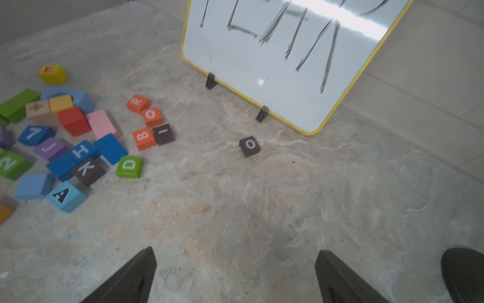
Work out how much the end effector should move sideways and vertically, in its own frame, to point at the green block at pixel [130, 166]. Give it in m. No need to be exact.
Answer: Left 0.17 metres, down 0.04 metres.
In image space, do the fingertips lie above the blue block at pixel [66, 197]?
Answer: No.
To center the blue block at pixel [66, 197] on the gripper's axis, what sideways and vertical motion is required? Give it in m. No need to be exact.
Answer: Left 0.23 metres, down 0.06 metres.
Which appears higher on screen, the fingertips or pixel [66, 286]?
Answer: The fingertips.
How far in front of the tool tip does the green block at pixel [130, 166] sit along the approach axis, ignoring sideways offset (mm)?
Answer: 173 millimetres.
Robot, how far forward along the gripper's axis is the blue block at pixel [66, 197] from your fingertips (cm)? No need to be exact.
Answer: 12 centimetres.
